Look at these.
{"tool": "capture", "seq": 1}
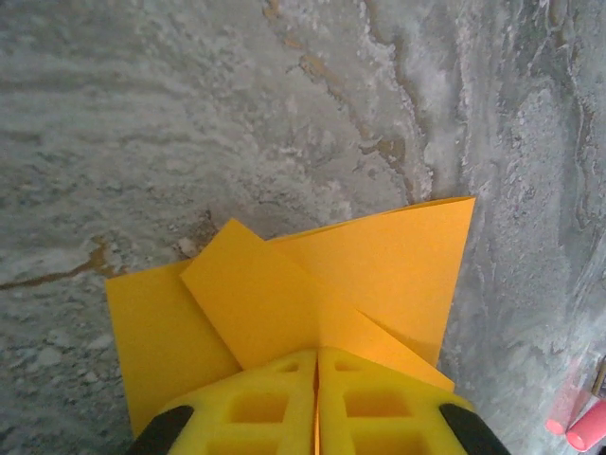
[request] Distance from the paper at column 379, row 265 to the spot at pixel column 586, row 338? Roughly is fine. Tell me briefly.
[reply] It's about 311 mm.
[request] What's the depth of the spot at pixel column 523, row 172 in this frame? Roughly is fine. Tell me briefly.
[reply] Roughly 131 mm from the viewpoint.
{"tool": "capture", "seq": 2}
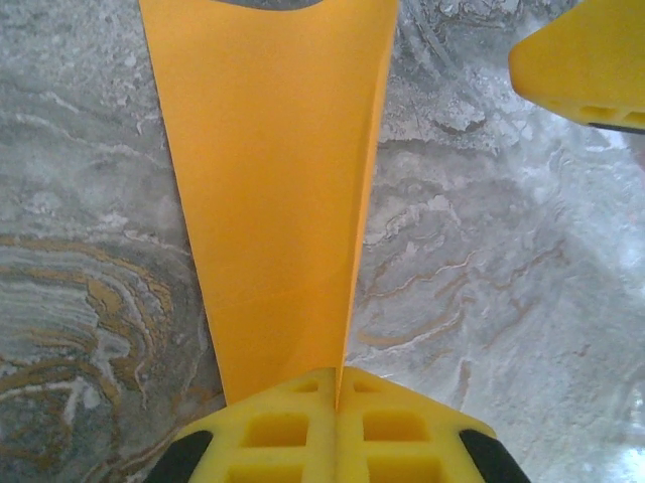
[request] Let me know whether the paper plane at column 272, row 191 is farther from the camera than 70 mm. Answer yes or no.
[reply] Yes.
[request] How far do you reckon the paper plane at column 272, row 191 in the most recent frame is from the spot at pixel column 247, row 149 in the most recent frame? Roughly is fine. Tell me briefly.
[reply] ~15 mm
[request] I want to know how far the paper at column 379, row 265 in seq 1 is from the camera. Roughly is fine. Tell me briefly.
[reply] Depth: 94 mm.
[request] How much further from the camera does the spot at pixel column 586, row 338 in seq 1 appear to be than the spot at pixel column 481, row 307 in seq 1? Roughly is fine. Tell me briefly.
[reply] Around 157 mm deeper.
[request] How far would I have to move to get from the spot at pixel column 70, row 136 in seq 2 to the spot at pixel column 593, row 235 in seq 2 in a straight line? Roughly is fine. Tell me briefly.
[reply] Looks like 255 mm.
